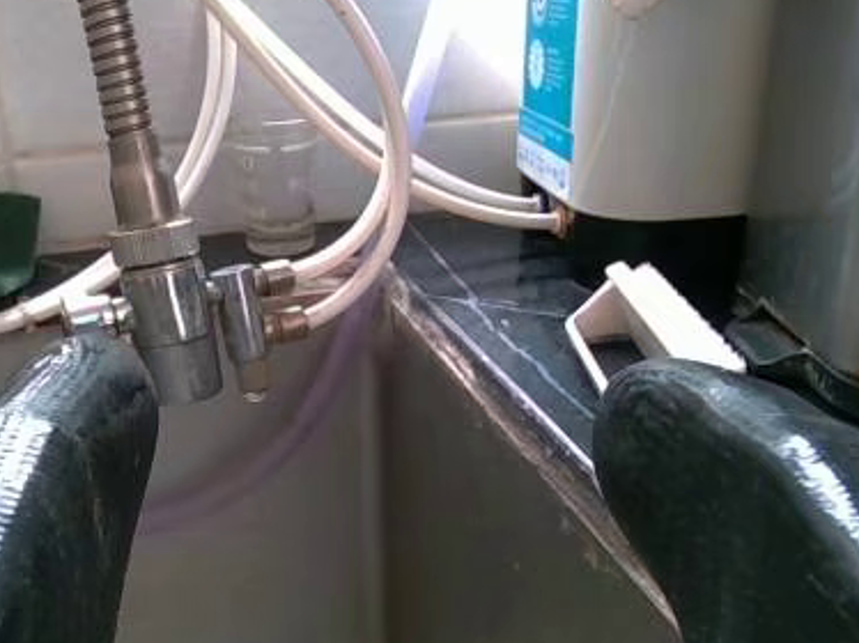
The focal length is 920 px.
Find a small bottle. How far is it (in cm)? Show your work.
Position in the image: (274, 150)
Edges: (237, 189), (311, 189)
Span in pixels = 311 − 237 = 74 px
Real span ≈ 3.2 cm
Depth = focal length × real span / span in pixels = 920 × 3.2 / 74 = 39.8 cm
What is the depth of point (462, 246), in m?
0.40
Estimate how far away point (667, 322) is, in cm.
25.7
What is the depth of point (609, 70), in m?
0.31
